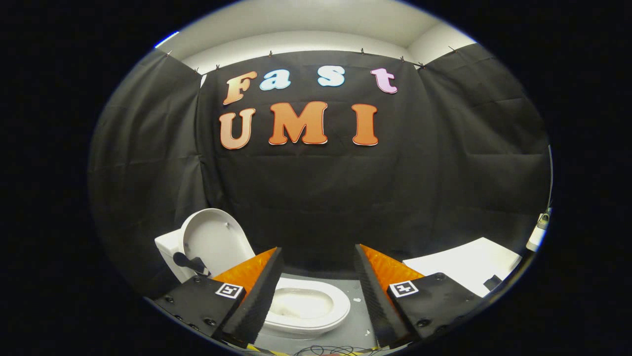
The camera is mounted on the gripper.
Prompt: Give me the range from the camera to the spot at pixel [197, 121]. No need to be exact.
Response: 43 in.

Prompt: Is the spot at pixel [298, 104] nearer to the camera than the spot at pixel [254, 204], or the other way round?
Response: The spot at pixel [298, 104].

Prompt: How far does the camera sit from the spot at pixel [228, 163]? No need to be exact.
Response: 48 in.

